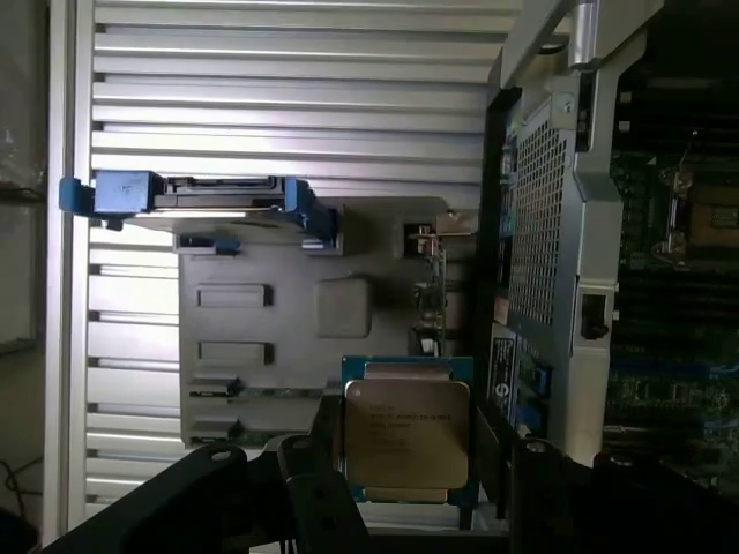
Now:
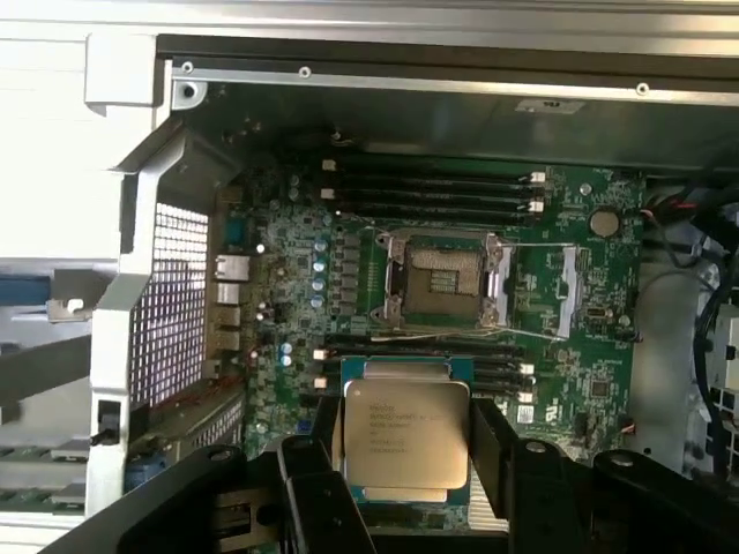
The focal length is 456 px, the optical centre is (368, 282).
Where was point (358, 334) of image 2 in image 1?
[638, 269]
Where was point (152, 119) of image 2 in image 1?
[647, 10]
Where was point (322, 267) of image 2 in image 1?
hidden
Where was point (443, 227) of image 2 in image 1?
[727, 163]
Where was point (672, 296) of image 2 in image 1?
out of view
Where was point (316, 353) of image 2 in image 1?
hidden
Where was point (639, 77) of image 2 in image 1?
out of view
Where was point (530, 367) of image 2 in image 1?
out of view
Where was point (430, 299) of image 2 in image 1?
[712, 233]
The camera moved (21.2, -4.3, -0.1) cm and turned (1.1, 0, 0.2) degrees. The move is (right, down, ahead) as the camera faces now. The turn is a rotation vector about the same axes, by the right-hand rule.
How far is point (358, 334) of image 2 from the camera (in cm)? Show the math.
In image 1: (638, 269)
Lens distortion: small
With the camera's turn undone = (638, 269) rotated by (-1.1, 0, -0.2) degrees = (638, 277)
Disparity in x = 638 - 358 = 280 px
Pixels from centre = 638 - 368 = 270 px
Depth = (focal length · move right - pixels from centre · move ahead) / disparity = (456 · 21.2 - 270 · (-0.1)) / 280 = (9667.2 - (-27)) / 280 = 9694.2 / 280 = 34.6 cm
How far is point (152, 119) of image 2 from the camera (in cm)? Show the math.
In image 1: (647, 10)
Lens distortion: small
With the camera's turn undone = (647, 10) rotated by (-1.1, 0, -0.2) degrees = (643, 21)
Disparity in x = 643 - 152 = 491 px
Pixels from centre = 643 - 368 = 275 px
Depth = (focal length · move right - pixels from centre · move ahead) / disparity = (456 · 21.2 - 275 · (-0.1)) / 491 = (9667.2 - (-27.5)) / 491 = 9694.7 / 491 = 19.7 cm
